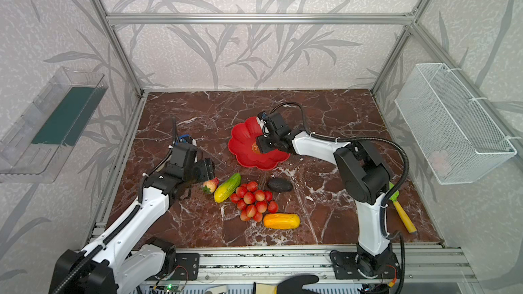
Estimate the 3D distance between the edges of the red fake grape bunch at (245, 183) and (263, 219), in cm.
12.9
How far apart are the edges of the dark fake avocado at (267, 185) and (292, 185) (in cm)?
9.0
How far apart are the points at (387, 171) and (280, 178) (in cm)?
44.7
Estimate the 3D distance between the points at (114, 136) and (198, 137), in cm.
36.2
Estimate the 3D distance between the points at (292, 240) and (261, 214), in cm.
12.9
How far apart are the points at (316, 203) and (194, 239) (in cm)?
43.9
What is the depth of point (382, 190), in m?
0.572
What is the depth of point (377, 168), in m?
0.559
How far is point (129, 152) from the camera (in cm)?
102.0
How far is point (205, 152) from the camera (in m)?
1.016
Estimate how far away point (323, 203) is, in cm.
88.6
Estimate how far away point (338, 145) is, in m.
0.592
